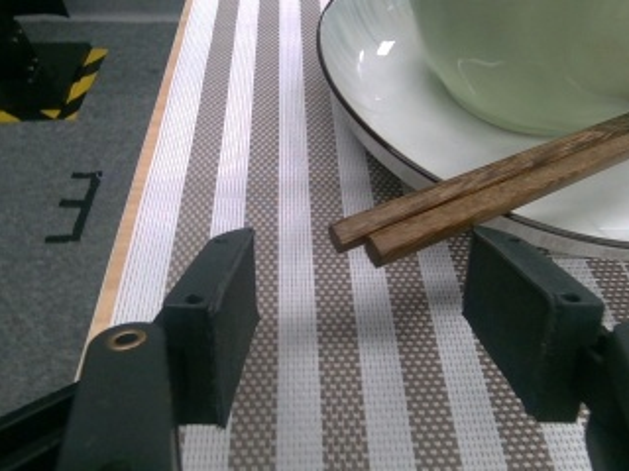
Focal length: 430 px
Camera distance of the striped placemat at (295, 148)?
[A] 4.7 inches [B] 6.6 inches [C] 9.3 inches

[B] 6.6 inches

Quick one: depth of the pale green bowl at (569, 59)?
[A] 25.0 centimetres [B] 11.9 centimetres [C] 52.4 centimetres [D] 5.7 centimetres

[B] 11.9 centimetres

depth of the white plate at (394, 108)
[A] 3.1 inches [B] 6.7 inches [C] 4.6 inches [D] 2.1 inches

[B] 6.7 inches

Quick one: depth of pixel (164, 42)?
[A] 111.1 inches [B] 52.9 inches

[B] 52.9 inches

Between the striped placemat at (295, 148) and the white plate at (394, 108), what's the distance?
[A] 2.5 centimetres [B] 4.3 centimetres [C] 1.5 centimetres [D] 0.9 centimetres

[B] 4.3 centimetres

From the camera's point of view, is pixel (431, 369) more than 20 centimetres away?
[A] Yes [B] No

[B] No

